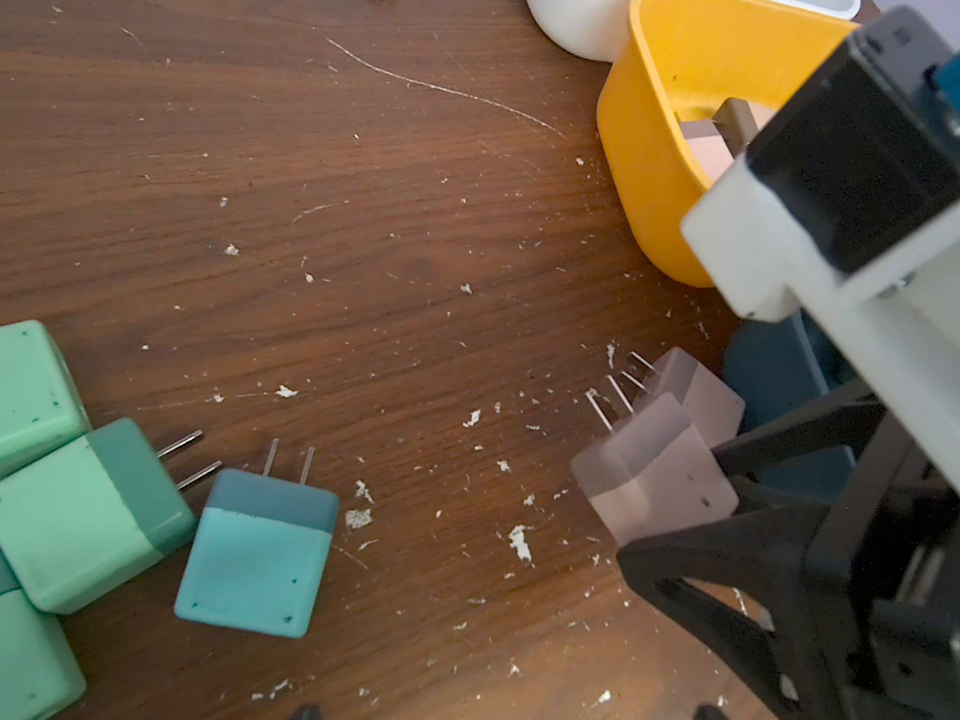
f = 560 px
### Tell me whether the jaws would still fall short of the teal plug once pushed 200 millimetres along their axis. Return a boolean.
False

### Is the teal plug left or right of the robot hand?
left

